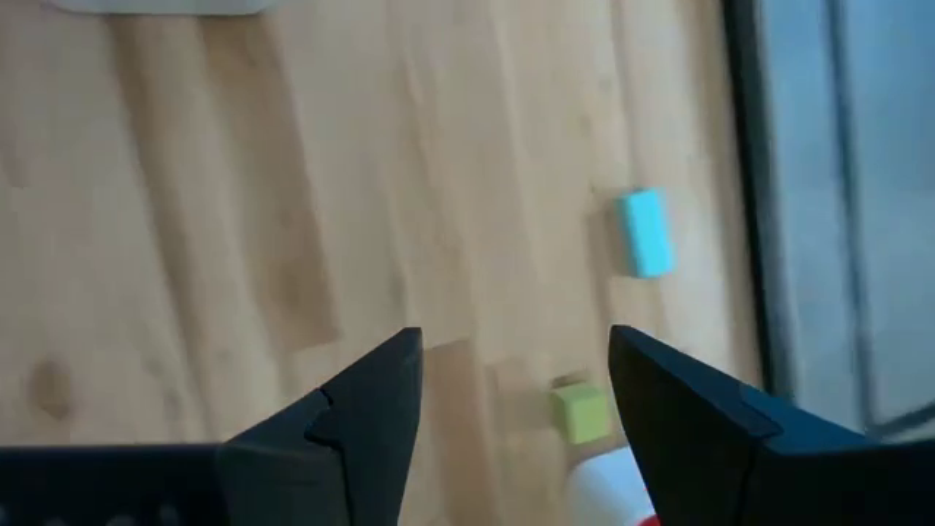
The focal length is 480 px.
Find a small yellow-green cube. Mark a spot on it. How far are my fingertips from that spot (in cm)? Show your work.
Where the fingertips would meet: at (523, 344), depth ≈ 10.9 cm
Small yellow-green cube: at (579, 401), depth ≈ 33.1 cm
Forward = object depth − fingertip depth = 33.1 − 10.9 = 22.2 cm
Right of the fingertips ≈ 6.1 cm
Down from the fingertips ≈ 7.8 cm
Straight-line distance = √(forward² + right² + down²) = √(22.2² + 6.1² + 7.8²) = 24.3 cm
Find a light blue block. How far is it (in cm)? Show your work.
Pixel: (640, 209)
Edges: (637, 192), (654, 277)
Size in the image = √((654 − 637)² + (277 − 192)²) = 87 px
Actual size ≈ 6.3 cm
Distance = focal length × actual size ÷ size in the image = 480 × 6.3 ÷ 87 = 34.8 cm
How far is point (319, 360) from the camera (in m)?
0.300
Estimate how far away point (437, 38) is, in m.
0.307
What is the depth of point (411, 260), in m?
0.312
